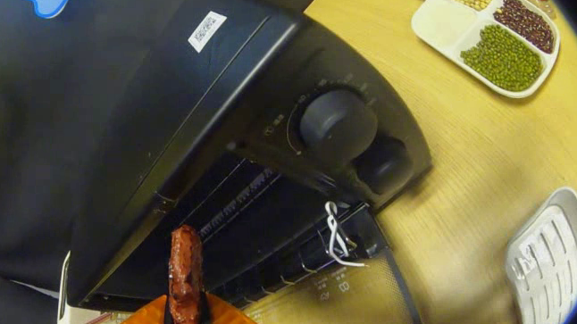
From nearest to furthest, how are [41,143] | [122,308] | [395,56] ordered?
[122,308] → [395,56] → [41,143]

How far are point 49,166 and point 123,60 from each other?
0.874 ft

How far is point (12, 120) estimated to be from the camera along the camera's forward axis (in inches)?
11.44

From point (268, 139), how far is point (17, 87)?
1.358ft

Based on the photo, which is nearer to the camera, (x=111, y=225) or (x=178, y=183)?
(x=178, y=183)

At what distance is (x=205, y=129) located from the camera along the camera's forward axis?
0.119 meters

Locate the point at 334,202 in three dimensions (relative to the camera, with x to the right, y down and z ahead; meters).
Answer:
(0.035, 0.032, 0.208)

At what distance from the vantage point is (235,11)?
136 millimetres

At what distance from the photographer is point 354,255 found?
0.681 feet

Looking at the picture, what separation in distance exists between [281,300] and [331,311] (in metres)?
0.066

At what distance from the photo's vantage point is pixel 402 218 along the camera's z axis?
0.771 ft

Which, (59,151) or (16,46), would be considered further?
(59,151)

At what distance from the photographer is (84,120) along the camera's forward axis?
1.164 feet

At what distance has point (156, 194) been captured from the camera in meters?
0.134

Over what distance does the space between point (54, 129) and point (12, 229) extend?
13.65 inches

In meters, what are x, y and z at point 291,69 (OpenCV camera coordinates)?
(0.004, -0.042, 0.111)

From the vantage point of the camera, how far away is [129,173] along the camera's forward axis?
17.0cm

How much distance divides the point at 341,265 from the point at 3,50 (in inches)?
20.24

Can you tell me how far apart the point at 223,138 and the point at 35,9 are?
0.386 meters

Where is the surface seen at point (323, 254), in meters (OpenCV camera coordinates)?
(0.031, 0.078, 0.211)

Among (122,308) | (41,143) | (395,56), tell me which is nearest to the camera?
(122,308)

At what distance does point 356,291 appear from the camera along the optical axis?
0.207 m

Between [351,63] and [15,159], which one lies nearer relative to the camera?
[351,63]
